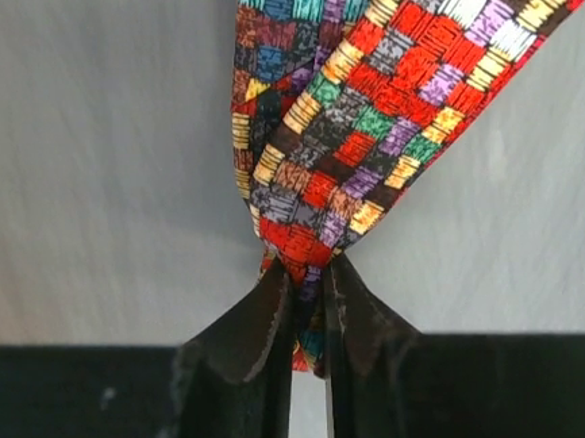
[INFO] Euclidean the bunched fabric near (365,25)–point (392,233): 0.064 meters
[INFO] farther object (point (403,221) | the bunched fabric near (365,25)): Point (403,221)
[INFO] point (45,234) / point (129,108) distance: 0.056 meters
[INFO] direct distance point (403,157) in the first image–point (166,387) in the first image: 0.088 meters
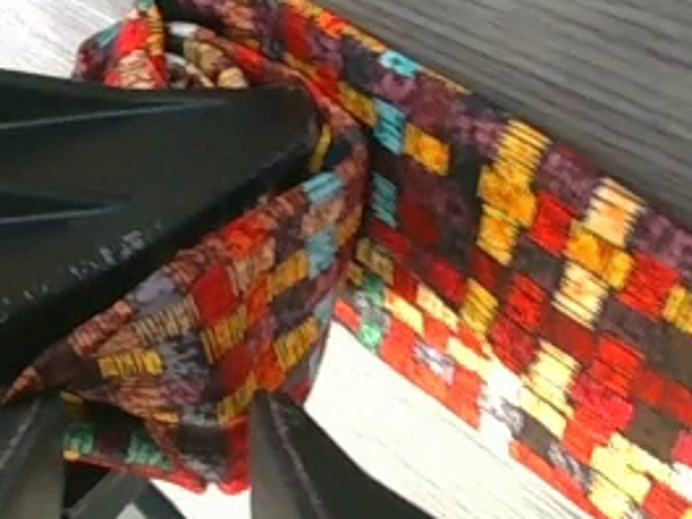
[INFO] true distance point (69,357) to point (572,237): 0.067 meters
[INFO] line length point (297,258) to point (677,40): 0.058 meters
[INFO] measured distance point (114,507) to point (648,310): 0.087 meters
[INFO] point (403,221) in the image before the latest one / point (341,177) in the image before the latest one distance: 0.034 meters
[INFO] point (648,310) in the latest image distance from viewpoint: 0.134 meters
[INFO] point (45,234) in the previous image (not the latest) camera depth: 0.162 meters
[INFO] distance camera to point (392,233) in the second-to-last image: 0.145 meters
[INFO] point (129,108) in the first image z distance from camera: 0.131 meters
